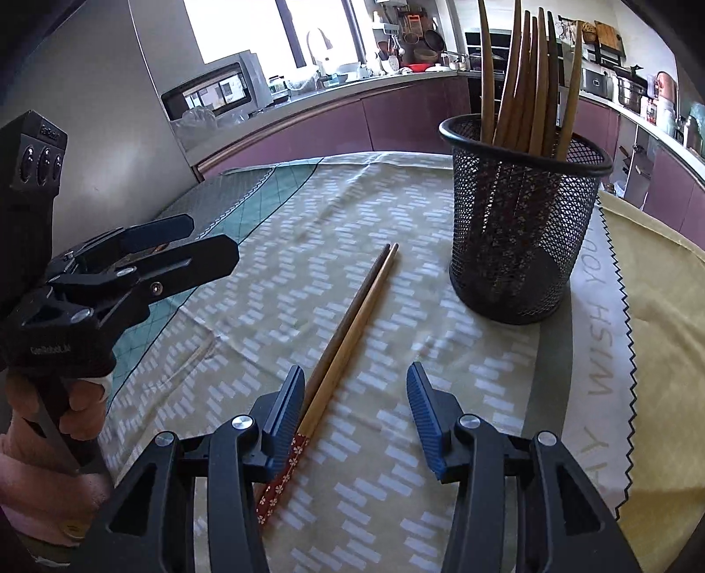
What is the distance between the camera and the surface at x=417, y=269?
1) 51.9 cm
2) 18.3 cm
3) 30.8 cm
2) 18.3 cm

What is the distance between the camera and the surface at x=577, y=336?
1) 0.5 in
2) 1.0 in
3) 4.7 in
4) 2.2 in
3) 4.7 in

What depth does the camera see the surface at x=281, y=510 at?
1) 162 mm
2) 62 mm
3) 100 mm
3) 100 mm

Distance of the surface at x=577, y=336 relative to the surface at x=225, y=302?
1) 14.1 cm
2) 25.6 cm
2) 25.6 cm

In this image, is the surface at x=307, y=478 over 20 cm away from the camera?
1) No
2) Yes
1) No

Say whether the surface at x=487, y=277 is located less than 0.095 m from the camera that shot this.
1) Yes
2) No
2) No

